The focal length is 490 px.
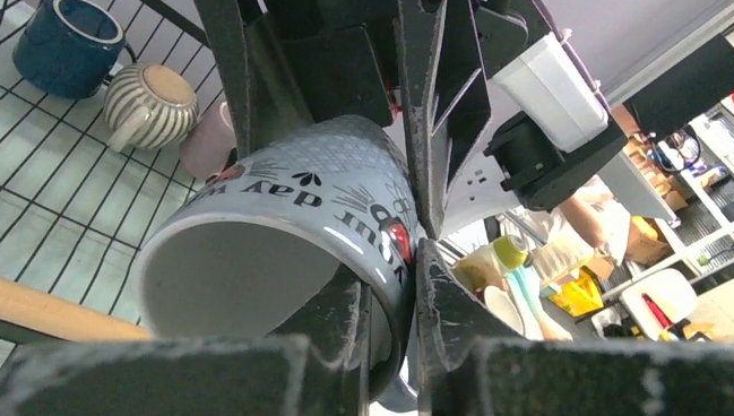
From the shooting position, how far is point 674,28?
2.330 feet

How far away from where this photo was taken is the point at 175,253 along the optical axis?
128 millimetres

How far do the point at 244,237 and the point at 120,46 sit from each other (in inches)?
20.72

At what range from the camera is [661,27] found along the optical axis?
0.711 m

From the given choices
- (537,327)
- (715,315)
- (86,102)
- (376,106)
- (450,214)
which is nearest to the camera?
(376,106)

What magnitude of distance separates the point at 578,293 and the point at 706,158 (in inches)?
59.54

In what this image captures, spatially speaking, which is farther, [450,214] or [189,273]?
[450,214]

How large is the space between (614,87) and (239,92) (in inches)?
29.78

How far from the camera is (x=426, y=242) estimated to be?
0.131 metres

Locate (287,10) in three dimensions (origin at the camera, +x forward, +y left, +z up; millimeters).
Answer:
(206, 33, 84)

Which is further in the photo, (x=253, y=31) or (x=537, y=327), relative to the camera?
(x=537, y=327)

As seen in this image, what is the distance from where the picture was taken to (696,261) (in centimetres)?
344.9

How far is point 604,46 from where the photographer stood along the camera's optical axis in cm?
73.6

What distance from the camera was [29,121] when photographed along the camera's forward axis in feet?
1.820

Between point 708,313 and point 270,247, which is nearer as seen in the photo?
point 270,247

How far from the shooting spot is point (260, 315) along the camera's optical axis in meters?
0.153

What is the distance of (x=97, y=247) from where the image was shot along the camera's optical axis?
0.534 m

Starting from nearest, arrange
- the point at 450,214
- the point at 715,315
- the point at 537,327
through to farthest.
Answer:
the point at 450,214, the point at 537,327, the point at 715,315

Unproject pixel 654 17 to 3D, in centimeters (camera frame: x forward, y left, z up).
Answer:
(70.1, -44.3, 29.4)

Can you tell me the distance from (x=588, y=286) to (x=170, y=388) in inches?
153.95

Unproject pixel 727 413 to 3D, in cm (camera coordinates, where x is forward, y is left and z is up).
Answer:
(3.0, -2.3, -1.3)

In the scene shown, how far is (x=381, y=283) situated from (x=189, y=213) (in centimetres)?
4.4

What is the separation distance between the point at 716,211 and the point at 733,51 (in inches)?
129.25
